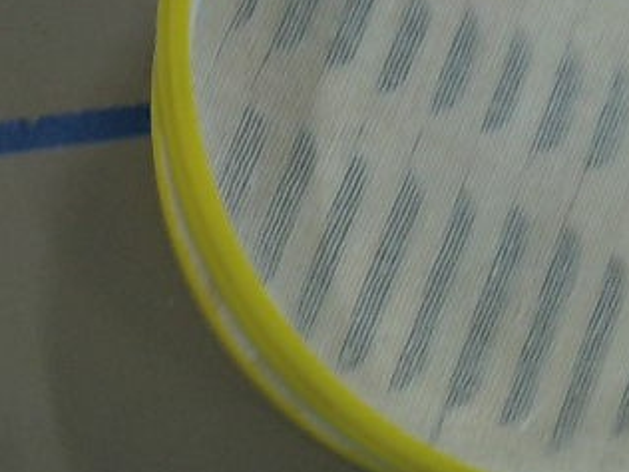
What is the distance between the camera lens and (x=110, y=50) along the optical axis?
27.6 centimetres

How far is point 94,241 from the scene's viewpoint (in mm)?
265

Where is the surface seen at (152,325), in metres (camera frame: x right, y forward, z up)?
(-0.047, 0.263, -0.026)

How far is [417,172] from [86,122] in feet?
0.32

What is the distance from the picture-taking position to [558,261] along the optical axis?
269 mm

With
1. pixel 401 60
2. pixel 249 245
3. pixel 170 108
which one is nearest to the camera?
pixel 170 108

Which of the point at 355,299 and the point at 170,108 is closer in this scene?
the point at 170,108

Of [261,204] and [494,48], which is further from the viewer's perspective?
[494,48]

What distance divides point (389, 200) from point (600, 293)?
0.218ft

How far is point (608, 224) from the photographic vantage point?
0.901ft

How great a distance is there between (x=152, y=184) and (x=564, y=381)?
0.428 feet

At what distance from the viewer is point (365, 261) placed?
0.844ft

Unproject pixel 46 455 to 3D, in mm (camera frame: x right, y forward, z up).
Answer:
(-75, 251, -61)

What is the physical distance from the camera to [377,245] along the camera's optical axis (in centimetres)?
25.9

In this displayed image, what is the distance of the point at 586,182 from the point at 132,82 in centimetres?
13.5

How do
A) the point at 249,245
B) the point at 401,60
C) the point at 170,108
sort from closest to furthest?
1. the point at 170,108
2. the point at 249,245
3. the point at 401,60

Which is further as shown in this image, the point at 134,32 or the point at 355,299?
the point at 134,32

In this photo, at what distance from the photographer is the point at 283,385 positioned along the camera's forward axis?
0.755ft

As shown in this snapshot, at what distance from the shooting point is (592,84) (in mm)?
282

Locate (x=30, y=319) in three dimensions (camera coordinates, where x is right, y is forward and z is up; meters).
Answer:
(-0.081, 0.257, -0.024)

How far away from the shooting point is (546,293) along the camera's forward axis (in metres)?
0.27

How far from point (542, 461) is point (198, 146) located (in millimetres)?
126
